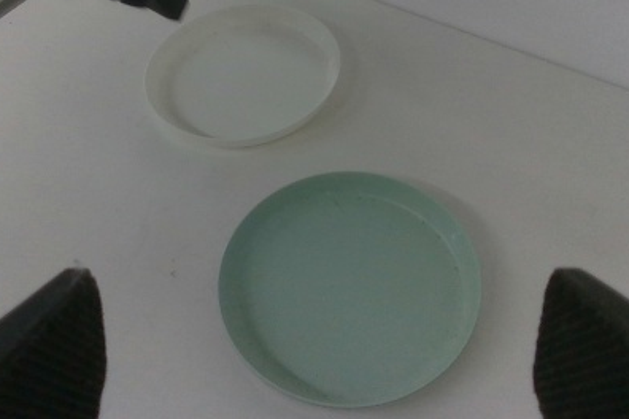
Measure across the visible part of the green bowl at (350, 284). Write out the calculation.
Real size ≈ 18.6 cm
Edge pixels: (218, 289), (480, 289)
Size in the image = 480 - 218 = 262 px
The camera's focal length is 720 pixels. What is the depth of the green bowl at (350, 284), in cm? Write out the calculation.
Depth = focal length * real size / size in the image = 720 * 18.6 / 262 = 51.1 cm
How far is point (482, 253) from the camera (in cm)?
53.7
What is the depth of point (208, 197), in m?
0.59
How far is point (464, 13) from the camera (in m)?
0.68
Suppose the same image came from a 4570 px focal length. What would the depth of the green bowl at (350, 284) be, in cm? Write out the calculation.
Depth = focal length * real size / size in the image = 4570 * 18.6 / 262 = 324.4 cm
